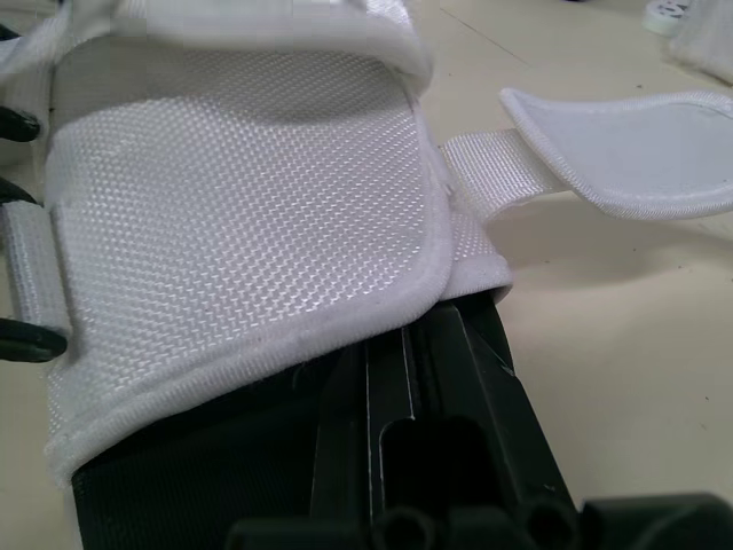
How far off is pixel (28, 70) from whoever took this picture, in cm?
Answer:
9.1 cm.
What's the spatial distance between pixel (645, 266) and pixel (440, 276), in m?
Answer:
0.130 m.
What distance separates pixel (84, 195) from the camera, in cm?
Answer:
9.0 cm.
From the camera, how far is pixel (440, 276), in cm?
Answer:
7.7 cm.
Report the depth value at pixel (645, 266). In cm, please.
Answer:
16.8 cm.
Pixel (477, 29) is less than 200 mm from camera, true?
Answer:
No.
